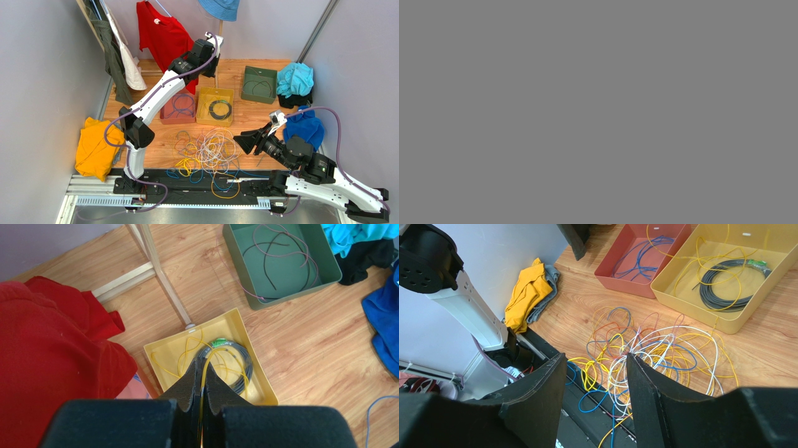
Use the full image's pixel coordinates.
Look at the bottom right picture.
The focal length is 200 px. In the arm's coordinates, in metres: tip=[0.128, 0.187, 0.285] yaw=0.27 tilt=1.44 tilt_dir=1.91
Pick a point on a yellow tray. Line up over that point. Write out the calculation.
Yellow tray: pixel (698, 315)
Going straight down, the gripper lands at: (674, 414)
Offset right in the picture ≈ 0.086 m
Offset up in the picture ≈ 0.168 m
Picture right, in the arm's axes = (cos(yaw), sin(yaw)) = (cos(0.27), sin(0.27)) = (0.964, 0.267)
Picture up, in the arm's axes = (-sin(yaw), cos(yaw)) = (-0.267, 0.964)
Move = offset right · picture right + offset up · picture up = 0.086 · (0.964, 0.267) + 0.168 · (-0.267, 0.964) = (0.038, 0.185) m
Goal = tip + move = (0.128, 0.187) + (0.038, 0.185) = (0.166, 0.372) m
Distance to move = √(0.038² + 0.185²) = 0.189 m
Already lined up (within 0.02 m)? 0.189 ≥ 0.02, so no
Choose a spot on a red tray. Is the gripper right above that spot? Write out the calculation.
Red tray: pixel (619, 282)
Going straight down, the gripper lands at: (674, 414)
Offset right in the picture ≈ -0.061 m
Offset up in the picture ≈ 0.312 m
Picture right, in the arm's axes = (cos(yaw), sin(yaw)) = (cos(0.27), sin(0.27)) = (0.964, 0.267)
Picture up, in the arm's axes = (-sin(yaw), cos(yaw)) = (-0.267, 0.964)
Move = offset right · picture right + offset up · picture up = -0.061 · (0.964, 0.267) + 0.312 · (-0.267, 0.964) = (-0.142, 0.284) m
Goal = tip + move = (0.128, 0.187) + (-0.142, 0.284) = (-0.014, 0.471) m
Distance to move = √((-0.142)² + 0.284²) = 0.318 m
Lined up (within 0.02 m)? 0.318 ≥ 0.02, so no
